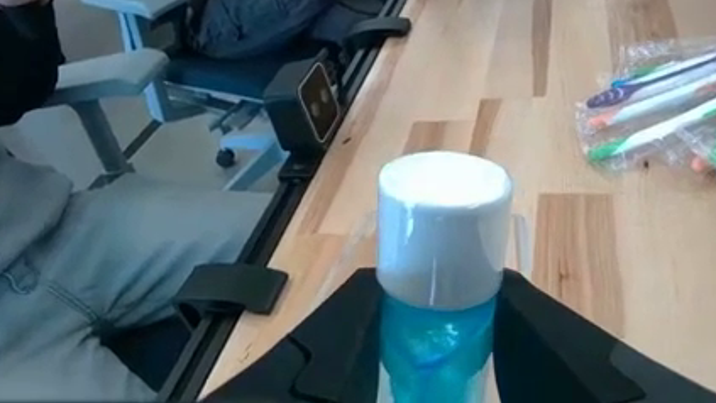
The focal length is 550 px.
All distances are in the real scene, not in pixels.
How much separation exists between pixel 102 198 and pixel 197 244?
0.151 m

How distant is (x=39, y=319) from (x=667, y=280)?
621 millimetres

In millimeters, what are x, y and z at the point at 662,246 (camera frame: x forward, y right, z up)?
(251, 144, -21)

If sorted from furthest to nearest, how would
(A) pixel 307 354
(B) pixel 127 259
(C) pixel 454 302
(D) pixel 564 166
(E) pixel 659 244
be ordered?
(B) pixel 127 259, (D) pixel 564 166, (E) pixel 659 244, (C) pixel 454 302, (A) pixel 307 354

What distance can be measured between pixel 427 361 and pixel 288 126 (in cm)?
27.8

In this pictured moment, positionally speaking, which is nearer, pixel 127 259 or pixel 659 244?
pixel 659 244

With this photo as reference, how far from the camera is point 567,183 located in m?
0.299

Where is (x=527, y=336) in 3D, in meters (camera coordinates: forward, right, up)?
(0.079, 0.025, -0.020)

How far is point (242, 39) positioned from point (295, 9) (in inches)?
6.04

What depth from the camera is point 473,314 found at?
96 millimetres

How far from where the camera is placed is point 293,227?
12.87 inches

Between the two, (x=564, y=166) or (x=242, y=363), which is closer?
(x=242, y=363)

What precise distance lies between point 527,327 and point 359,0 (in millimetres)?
1239

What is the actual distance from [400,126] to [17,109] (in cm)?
56.8

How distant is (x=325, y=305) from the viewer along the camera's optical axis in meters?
0.088

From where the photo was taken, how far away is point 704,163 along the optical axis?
26.8 cm

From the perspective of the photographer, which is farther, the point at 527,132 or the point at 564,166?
the point at 527,132

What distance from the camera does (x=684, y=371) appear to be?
0.670 ft

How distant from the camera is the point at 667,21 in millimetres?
408

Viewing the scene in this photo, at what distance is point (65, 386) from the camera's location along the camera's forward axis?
0.553 meters

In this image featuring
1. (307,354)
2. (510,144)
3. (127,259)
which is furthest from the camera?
(127,259)

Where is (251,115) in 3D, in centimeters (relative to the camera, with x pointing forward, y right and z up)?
(134.4, -25.6, 20.7)

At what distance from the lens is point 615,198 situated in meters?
0.281
